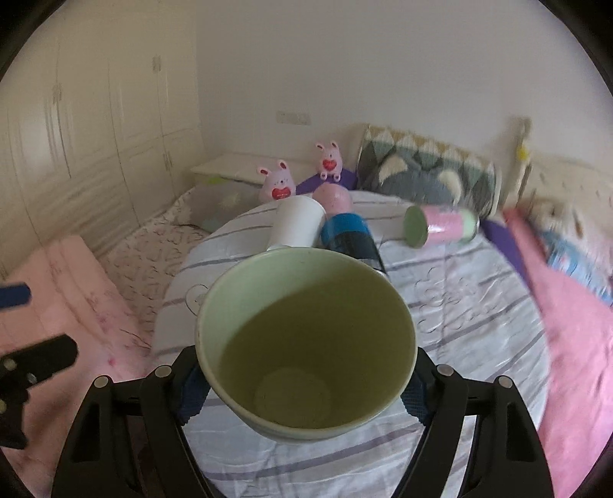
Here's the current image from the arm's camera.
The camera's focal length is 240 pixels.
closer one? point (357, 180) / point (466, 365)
Point (466, 365)
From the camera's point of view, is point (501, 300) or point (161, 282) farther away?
Point (161, 282)
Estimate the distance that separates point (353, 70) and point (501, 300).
1.247 m
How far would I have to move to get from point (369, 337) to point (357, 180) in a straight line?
1.028 m
